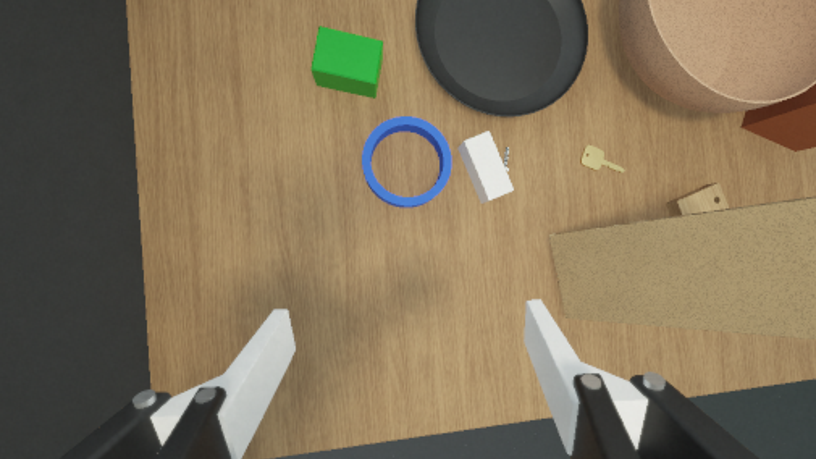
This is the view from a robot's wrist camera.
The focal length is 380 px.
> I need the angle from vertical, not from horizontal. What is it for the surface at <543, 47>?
approx. 90°
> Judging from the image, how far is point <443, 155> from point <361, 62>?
approx. 123 millimetres
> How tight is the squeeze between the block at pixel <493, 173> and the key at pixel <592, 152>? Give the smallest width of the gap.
approx. 100 millimetres
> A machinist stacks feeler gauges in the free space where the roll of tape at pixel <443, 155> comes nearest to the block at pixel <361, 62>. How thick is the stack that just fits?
approx. 33 millimetres
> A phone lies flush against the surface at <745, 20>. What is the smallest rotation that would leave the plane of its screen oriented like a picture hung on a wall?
approx. 48°
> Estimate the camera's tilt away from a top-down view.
approx. 5°
